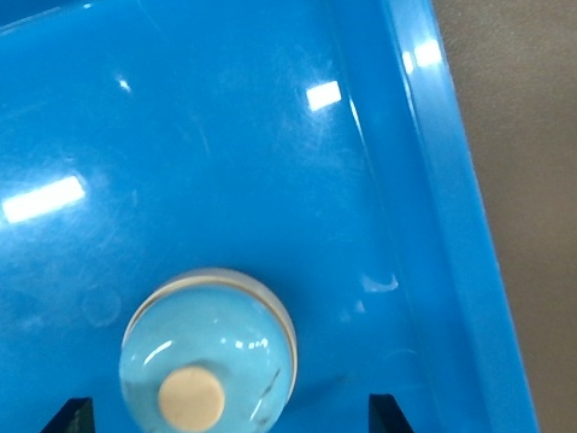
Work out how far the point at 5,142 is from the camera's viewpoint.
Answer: 17 centimeters.
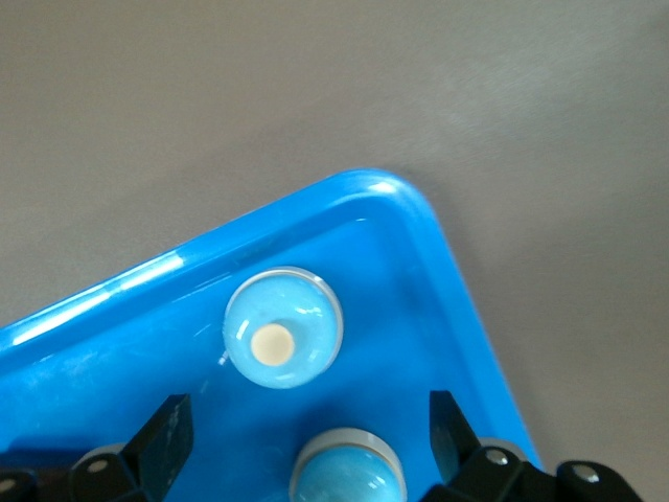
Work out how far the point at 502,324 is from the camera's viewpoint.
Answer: 23 centimeters.
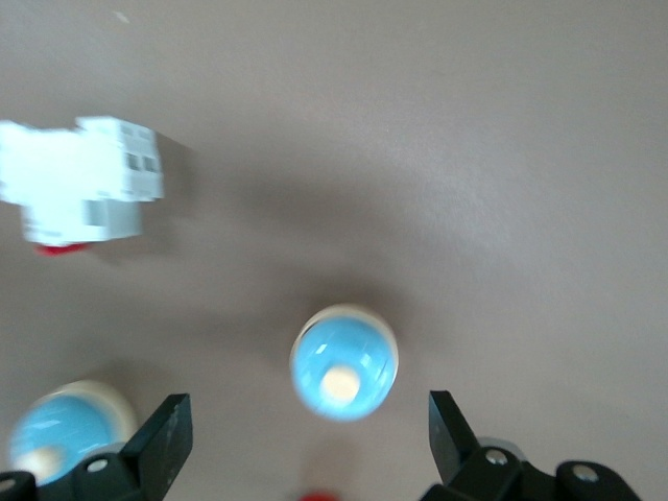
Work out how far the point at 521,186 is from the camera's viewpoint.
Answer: 23 centimeters.
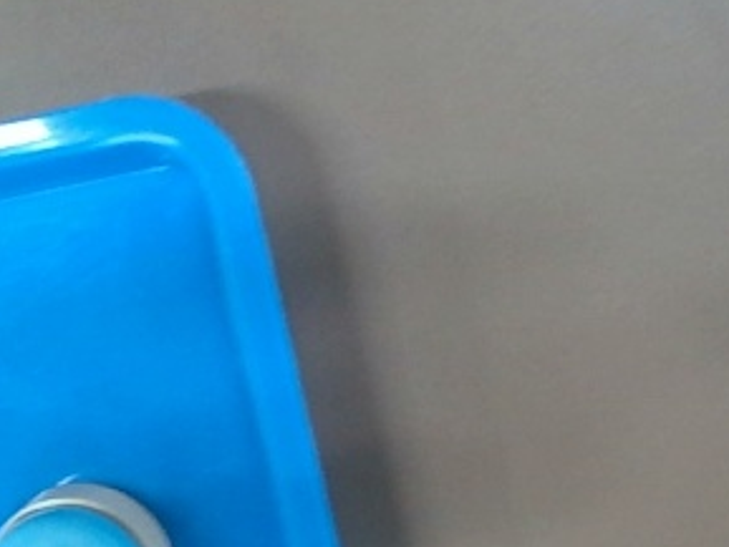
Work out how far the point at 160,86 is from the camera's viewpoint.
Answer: 33 centimeters.
